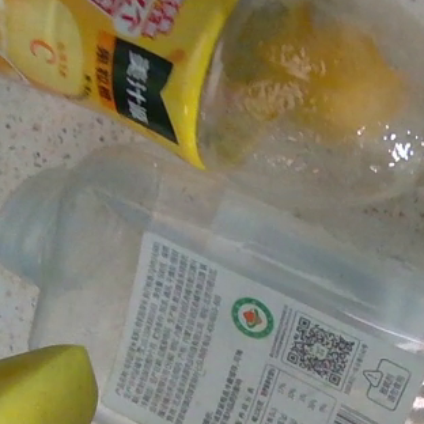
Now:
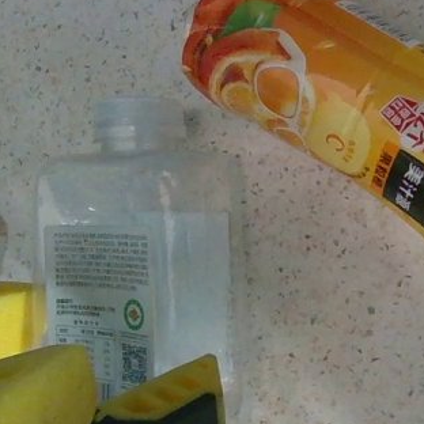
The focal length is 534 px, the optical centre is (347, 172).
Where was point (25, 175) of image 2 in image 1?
out of view
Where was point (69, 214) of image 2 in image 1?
out of view
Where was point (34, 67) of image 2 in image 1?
out of view
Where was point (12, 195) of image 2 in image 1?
out of view
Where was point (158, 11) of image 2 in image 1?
out of view
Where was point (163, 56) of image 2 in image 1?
out of view
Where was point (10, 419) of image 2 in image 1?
on the gripper
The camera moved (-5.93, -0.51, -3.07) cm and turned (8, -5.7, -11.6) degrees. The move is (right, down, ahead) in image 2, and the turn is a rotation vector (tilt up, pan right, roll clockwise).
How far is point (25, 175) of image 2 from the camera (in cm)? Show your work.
Match in image 1: out of view, so can't triangulate
Estimated depth ≈ 31.2 cm
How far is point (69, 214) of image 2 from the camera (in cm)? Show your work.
Match in image 1: out of view, so can't triangulate
Estimated depth ≈ 23.2 cm
